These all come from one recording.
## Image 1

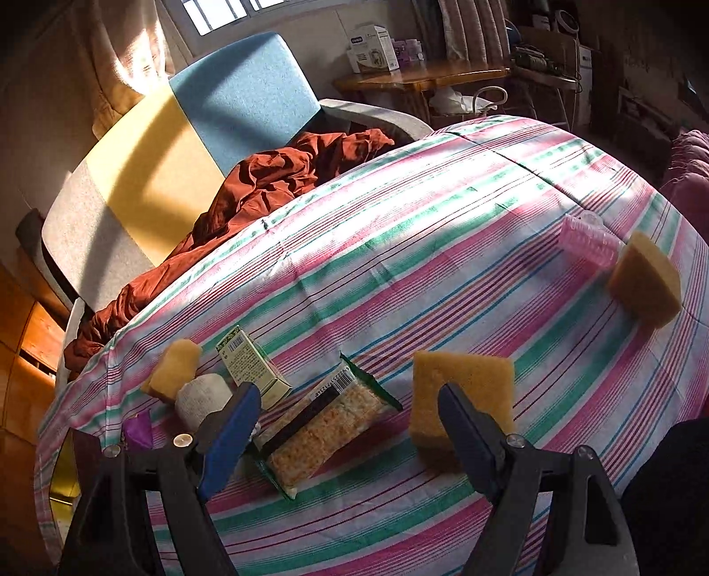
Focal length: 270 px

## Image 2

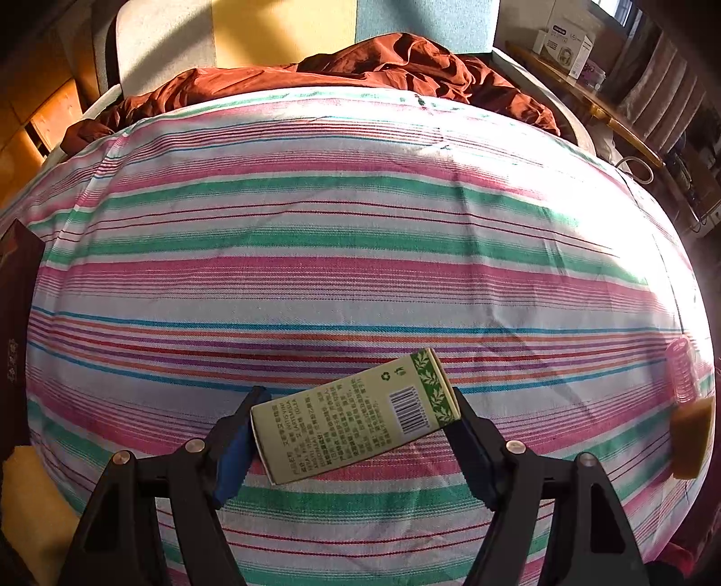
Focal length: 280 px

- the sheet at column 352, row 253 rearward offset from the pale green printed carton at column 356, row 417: 0.057 metres
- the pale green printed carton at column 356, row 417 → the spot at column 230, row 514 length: 0.082 metres
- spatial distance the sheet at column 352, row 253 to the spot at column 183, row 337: 0.100 metres
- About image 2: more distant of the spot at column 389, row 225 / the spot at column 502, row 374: The spot at column 389, row 225
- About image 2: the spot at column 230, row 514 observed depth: 0.094 metres
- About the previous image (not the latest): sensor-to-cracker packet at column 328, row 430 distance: 0.163 metres
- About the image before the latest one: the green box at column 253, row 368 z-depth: 0.198 metres
